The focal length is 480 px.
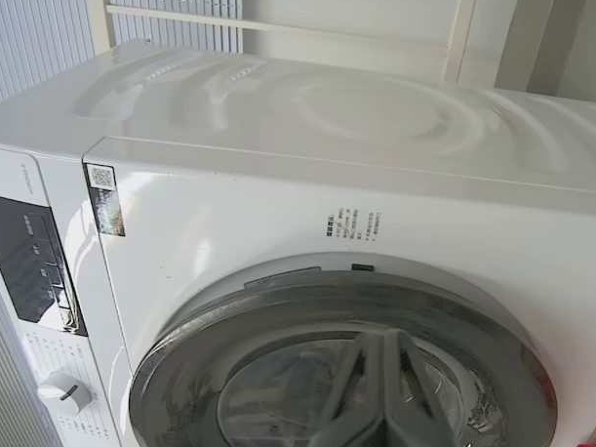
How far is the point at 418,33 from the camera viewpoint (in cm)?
134.3

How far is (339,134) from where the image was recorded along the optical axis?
55.0 cm

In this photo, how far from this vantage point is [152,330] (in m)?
0.532

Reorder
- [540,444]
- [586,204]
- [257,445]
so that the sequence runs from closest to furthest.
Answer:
1. [586,204]
2. [540,444]
3. [257,445]

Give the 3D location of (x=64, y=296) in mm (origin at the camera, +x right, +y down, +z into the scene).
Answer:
(-246, 79, 539)

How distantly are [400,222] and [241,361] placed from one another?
22.3 cm

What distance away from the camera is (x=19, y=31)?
146.5 centimetres

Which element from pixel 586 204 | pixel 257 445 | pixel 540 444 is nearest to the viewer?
pixel 586 204

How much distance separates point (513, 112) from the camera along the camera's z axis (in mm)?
693

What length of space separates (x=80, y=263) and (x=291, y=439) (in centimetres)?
31.5

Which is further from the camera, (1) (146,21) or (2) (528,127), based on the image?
(1) (146,21)

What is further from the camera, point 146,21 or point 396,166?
point 146,21

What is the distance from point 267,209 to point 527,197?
0.240 metres

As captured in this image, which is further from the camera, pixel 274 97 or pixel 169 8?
pixel 169 8

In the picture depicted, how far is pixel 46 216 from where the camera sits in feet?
1.618

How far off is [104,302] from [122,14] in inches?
43.05

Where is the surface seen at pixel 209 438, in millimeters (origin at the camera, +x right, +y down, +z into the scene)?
(-110, 259, 565)

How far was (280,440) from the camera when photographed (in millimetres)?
583

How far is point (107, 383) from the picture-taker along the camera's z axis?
0.591 meters

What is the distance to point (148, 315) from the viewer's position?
524mm

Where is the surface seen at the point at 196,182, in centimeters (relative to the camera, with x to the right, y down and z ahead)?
(-8.8, -3.4, 44.9)

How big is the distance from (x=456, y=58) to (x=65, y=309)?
3.741ft

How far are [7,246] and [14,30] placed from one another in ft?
3.837
